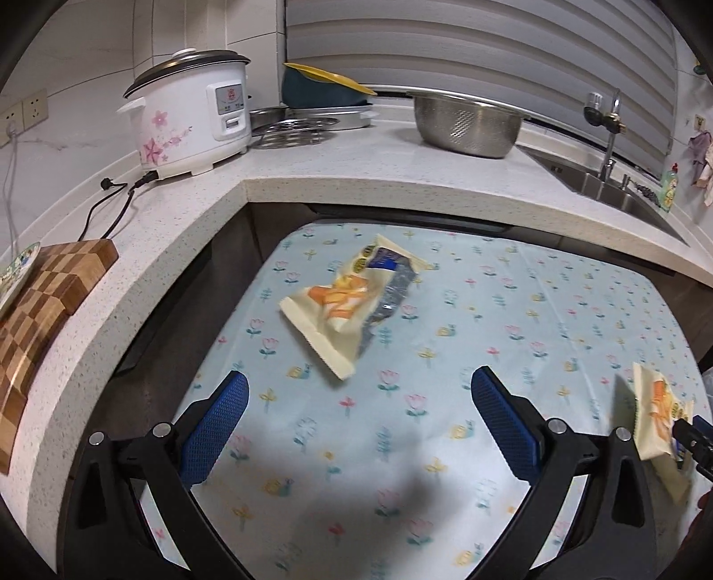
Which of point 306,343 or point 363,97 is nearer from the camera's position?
point 306,343

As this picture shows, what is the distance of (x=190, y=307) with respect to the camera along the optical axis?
0.28 metres

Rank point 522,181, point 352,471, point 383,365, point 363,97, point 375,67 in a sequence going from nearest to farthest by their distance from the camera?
point 352,471, point 383,365, point 522,181, point 363,97, point 375,67

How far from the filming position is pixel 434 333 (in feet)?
0.79

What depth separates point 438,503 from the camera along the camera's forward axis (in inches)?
5.20

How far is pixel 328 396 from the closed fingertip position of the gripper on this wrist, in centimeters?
8.6

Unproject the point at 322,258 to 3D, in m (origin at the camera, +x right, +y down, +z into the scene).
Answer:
(-0.043, -0.039, 0.335)

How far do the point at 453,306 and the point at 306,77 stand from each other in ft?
1.96

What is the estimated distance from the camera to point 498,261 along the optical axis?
32.1 centimetres

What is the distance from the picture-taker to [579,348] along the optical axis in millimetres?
212

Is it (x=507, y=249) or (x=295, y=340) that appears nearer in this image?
(x=295, y=340)

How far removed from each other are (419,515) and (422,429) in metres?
0.07

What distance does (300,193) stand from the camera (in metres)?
0.36

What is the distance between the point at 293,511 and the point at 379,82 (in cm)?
99.4

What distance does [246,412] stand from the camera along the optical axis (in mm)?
186

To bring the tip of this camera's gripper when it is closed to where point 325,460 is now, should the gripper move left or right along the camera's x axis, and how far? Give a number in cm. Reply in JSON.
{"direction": "left", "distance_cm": 2.2}

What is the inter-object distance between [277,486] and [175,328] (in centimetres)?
20.6

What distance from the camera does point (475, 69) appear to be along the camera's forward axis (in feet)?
1.98

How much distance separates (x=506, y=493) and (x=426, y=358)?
13.2 cm

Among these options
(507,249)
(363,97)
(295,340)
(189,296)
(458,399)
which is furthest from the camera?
(363,97)

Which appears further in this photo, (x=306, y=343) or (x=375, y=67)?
(x=375, y=67)

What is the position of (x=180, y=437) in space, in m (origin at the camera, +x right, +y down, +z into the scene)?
(-0.053, 0.044, 0.061)

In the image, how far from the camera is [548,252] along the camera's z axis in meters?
0.34

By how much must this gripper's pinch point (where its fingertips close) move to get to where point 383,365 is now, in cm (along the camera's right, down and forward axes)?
(2.2, 2.7, 8.9)

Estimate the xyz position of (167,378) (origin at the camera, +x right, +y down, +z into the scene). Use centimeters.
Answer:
(-21.1, 9.9, 24.0)

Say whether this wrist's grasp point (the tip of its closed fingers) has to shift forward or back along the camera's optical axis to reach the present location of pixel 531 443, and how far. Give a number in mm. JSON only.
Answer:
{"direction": "back", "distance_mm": 72}

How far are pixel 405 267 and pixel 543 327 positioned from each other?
0.17 metres
